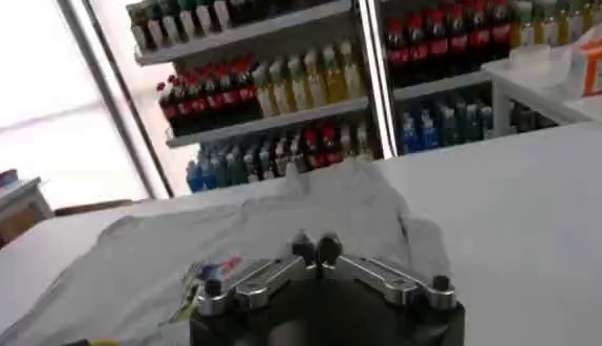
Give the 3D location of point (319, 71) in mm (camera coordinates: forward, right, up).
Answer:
(1355, 72, 393)

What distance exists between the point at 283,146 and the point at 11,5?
1.91m

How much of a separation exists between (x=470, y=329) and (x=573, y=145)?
410mm

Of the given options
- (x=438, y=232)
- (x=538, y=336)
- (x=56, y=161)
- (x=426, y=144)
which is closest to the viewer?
(x=538, y=336)

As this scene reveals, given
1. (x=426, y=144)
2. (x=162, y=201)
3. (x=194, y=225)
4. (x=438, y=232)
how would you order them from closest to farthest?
(x=438, y=232)
(x=194, y=225)
(x=162, y=201)
(x=426, y=144)

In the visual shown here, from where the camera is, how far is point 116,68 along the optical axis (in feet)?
4.42

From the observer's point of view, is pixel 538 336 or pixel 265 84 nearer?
pixel 538 336

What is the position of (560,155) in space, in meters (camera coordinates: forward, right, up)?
(0.526, 0.402, 0.027)

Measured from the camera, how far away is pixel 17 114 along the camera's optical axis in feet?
7.80

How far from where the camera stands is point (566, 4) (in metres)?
1.15

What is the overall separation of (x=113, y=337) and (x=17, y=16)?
97.64 inches

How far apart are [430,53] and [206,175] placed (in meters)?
1.06

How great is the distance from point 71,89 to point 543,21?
253.5 centimetres

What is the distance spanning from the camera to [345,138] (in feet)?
4.70

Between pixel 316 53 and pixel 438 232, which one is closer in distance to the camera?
pixel 438 232

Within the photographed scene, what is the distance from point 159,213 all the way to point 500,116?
3.503 feet

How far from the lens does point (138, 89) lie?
83.97 inches

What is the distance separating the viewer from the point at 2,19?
209.9 cm

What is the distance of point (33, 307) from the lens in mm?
515

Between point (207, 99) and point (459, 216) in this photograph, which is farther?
point (207, 99)

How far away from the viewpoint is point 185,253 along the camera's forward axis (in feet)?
1.79

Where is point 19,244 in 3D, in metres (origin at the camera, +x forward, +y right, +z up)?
(0.745, -0.604, -0.154)

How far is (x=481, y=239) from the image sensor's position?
0.41 meters
